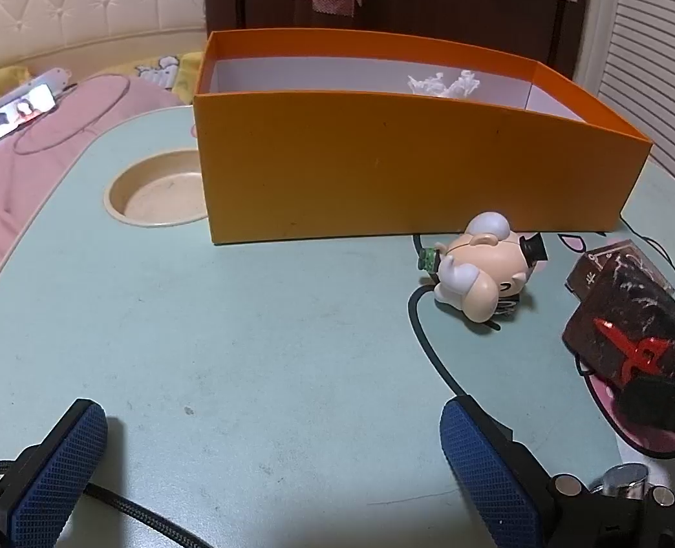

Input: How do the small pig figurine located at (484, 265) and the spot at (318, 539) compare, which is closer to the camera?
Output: spot at (318, 539)
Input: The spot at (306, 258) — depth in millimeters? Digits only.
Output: 165
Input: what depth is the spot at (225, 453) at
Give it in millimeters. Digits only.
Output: 100
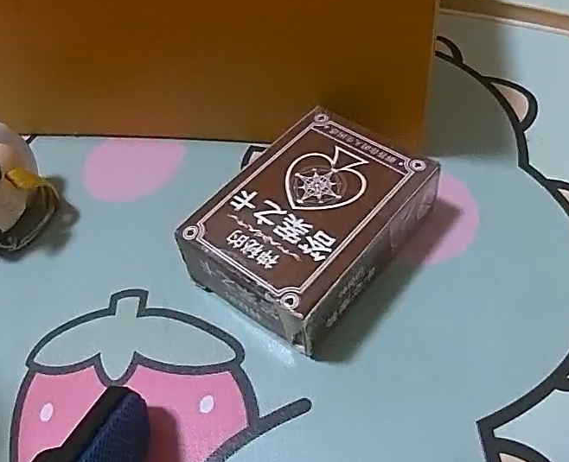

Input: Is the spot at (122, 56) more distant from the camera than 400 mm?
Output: no
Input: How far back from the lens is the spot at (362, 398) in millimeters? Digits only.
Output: 115
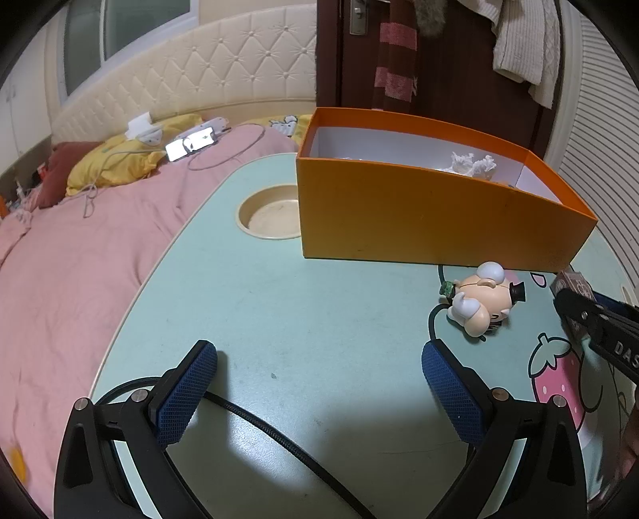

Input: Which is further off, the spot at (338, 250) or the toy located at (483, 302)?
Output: spot at (338, 250)
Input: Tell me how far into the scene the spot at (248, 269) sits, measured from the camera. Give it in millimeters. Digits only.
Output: 151
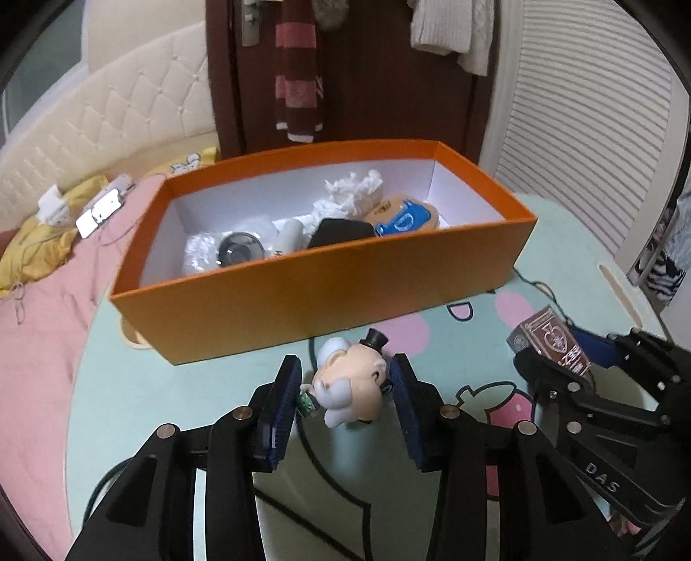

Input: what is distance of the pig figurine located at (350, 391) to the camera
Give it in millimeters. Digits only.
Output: 95
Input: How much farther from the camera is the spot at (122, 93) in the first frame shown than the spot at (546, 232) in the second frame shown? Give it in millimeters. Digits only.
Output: 384
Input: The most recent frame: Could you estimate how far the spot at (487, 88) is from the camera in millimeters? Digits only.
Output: 537
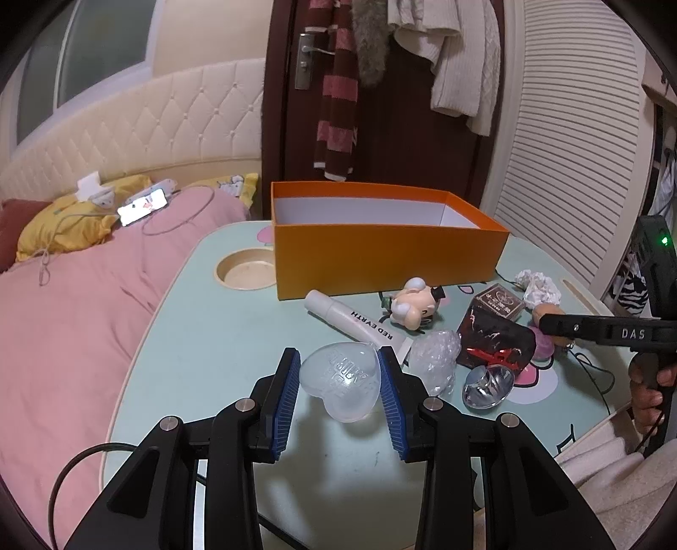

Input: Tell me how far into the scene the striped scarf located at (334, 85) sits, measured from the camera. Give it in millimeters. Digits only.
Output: 540
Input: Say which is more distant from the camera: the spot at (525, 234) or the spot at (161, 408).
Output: spot at (525, 234)
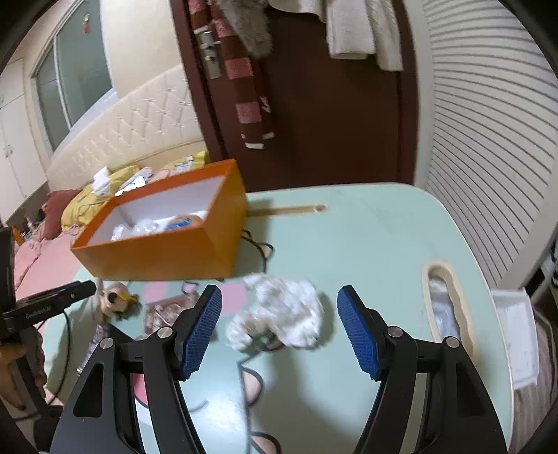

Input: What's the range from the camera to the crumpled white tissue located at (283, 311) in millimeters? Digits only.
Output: 141
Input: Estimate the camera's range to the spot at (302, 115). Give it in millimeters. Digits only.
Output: 652
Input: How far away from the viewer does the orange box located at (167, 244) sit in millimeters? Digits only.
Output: 167
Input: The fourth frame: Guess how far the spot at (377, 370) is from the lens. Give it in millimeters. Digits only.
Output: 103
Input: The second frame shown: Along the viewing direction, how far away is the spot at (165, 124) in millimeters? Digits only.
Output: 170
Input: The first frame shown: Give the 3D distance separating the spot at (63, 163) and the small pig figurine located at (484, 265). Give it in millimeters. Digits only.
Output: 482
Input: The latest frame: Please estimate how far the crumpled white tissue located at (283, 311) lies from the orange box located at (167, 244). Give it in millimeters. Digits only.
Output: 111
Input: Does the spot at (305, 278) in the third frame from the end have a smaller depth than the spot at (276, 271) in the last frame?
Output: yes
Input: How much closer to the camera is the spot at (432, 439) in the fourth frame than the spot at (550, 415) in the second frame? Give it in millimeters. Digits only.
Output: 39
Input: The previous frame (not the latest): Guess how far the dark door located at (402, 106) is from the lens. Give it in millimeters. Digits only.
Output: 657
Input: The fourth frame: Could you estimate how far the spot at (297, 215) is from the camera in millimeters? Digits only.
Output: 225
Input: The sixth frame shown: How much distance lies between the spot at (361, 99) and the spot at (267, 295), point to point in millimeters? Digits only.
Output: 711
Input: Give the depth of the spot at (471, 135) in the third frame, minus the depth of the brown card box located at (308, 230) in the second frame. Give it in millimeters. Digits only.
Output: 61
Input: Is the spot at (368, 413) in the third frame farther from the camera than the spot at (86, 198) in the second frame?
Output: no
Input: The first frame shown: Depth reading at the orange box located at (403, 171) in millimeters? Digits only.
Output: 156
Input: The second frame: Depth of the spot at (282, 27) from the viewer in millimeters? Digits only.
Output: 130
